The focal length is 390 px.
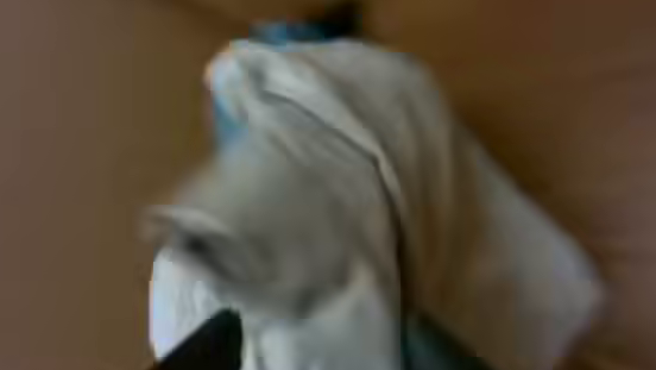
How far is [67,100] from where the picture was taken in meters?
0.61

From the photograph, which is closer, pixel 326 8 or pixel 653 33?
pixel 653 33

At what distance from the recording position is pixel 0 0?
1.840ft

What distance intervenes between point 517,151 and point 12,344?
2.370 feet

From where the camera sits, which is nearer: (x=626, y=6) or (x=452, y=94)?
(x=626, y=6)

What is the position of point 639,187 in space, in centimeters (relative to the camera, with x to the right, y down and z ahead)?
(22.5, 0.2, 27.9)

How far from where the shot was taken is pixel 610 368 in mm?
263

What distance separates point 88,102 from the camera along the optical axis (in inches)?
24.69

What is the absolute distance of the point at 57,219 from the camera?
595mm

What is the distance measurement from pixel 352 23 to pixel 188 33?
324 mm

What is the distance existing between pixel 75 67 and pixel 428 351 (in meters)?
0.73

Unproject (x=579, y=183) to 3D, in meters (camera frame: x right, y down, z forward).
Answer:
(0.202, -0.001, 0.310)

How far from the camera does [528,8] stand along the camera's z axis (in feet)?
1.28

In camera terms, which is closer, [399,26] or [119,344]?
[399,26]

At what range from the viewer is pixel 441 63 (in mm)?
461

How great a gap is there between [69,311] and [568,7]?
764 mm

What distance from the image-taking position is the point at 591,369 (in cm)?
27.1

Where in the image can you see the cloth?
(336, 204)
